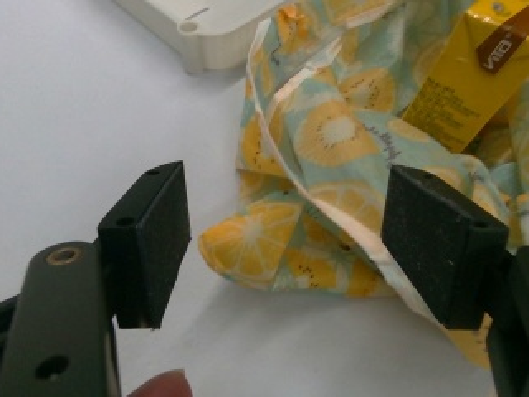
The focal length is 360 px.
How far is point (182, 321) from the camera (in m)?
0.19
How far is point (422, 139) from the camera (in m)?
0.18
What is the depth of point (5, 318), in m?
0.07
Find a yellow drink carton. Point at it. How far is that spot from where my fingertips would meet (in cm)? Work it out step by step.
Where the fingertips would meet: at (278, 183), depth: about 10.8 cm
Yellow drink carton: at (506, 35), depth: about 15.6 cm
Forward = object depth - fingertip depth = 15.6 - 10.8 = 4.8 cm
Right of the fingertips: about 10.2 cm
Down from the fingertips: about -6.7 cm
Total distance = sqrt(forward^2 + right^2 + down^2) = sqrt(4.8^2 + 10.2^2 + (-6.7)^2) = 13.1 cm
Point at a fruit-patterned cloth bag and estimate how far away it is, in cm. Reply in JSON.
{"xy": [344, 53], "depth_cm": 24.0}
